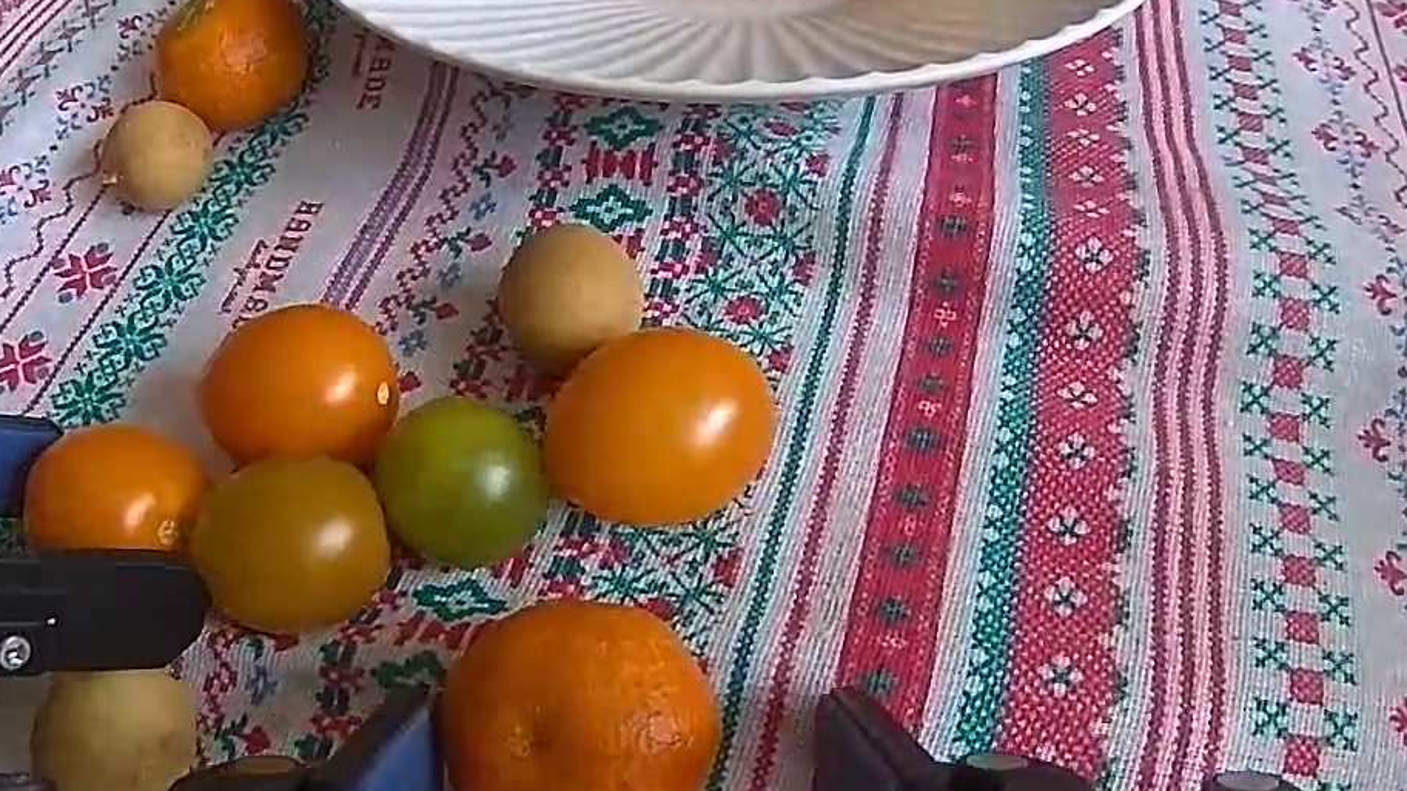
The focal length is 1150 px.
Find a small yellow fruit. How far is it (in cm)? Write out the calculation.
Location: (569, 293)
Endpoints: (507, 330), (626, 254)
Apparent span = √((626 - 507)² + (330 - 254)²) = 141 px
Physical span ≈ 2.5 cm
Distance from the camera = focal length · physical span / apparent span = 1150 · 2.5 / 141 = 20.4 cm
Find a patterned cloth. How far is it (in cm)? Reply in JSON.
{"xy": [1202, 363], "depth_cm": 19.5}
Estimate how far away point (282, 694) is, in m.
0.18
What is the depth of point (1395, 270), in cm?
19.0
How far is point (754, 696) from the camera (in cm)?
16.8
